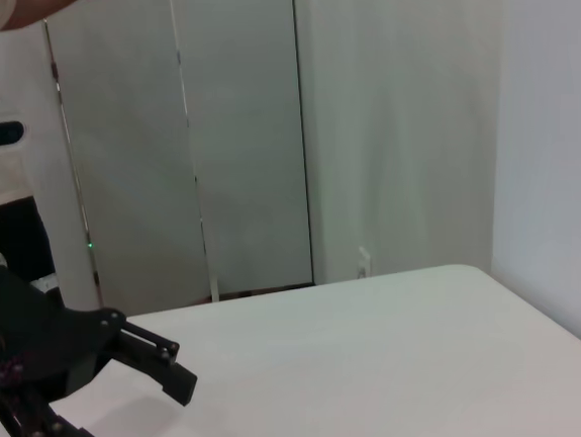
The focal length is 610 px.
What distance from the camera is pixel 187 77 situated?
1856 millimetres

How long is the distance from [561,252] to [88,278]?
1611 mm

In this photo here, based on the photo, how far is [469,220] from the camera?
3.146 feet

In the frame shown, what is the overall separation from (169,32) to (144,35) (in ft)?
0.230

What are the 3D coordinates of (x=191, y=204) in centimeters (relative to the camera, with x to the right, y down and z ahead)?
(-31.8, -4.4, 197.6)

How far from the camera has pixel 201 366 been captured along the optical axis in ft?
1.949

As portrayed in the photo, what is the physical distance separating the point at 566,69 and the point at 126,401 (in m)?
0.510

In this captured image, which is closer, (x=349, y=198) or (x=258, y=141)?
(x=349, y=198)

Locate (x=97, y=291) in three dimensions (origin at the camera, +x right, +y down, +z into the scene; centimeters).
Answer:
(-62.5, 23.8, 201.8)

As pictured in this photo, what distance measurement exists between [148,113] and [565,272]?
148.1 cm

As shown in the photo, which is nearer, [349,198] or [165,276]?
[349,198]

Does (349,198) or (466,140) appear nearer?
(466,140)

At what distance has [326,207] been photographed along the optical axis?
1.774 metres

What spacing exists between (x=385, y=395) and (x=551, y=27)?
1.271 ft

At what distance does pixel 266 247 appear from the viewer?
2054mm

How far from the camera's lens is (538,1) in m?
0.611

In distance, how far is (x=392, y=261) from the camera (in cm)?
129.6

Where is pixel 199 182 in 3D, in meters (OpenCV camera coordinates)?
(-0.289, -0.114, 1.955)

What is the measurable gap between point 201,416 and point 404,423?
6.64 inches

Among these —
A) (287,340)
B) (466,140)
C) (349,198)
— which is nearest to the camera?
(287,340)

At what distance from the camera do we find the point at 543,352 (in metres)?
0.580

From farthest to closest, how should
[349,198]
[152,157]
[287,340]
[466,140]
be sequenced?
[152,157] > [349,198] > [466,140] > [287,340]

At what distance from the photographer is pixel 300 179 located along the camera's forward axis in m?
1.985
